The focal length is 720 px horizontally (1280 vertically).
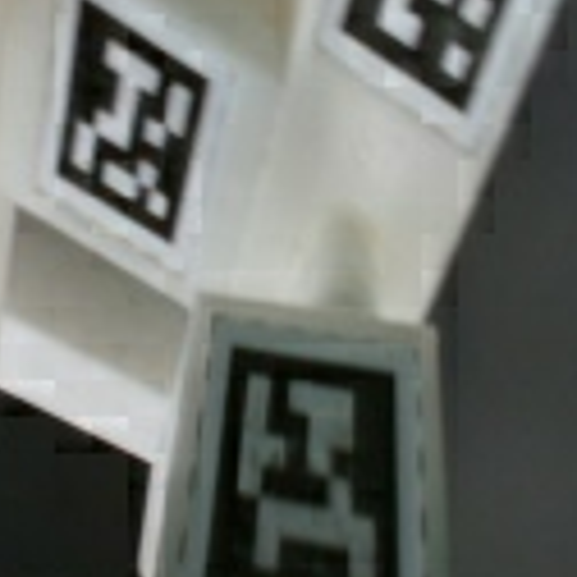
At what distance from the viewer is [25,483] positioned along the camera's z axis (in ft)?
0.980

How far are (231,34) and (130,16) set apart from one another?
0.57 inches

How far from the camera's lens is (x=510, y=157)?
0.229m

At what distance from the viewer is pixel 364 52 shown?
4.03 inches

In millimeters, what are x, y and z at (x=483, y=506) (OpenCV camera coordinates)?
(76, 48, 292)

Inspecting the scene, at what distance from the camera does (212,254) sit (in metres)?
0.117

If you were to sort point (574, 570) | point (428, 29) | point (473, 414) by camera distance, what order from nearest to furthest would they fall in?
point (428, 29) → point (473, 414) → point (574, 570)

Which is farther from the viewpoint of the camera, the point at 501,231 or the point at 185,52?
the point at 501,231

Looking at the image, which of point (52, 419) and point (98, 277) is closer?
point (98, 277)

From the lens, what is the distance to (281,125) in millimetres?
107

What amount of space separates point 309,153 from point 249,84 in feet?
0.036

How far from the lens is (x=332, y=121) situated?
0.350 ft

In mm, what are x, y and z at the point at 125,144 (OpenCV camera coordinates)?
(-25, -13, 111)

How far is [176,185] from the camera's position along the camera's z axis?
11.3 centimetres

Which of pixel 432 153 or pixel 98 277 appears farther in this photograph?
pixel 98 277

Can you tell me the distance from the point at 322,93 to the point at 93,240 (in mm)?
41

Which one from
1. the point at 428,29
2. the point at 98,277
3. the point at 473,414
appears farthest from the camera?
the point at 473,414

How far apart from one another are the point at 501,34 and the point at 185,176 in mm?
48

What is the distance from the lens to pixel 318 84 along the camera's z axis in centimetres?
10.4

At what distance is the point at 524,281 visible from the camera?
0.247 metres

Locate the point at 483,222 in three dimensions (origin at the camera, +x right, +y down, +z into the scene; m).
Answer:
(0.063, -0.012, 0.238)

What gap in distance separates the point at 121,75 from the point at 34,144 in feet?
0.054
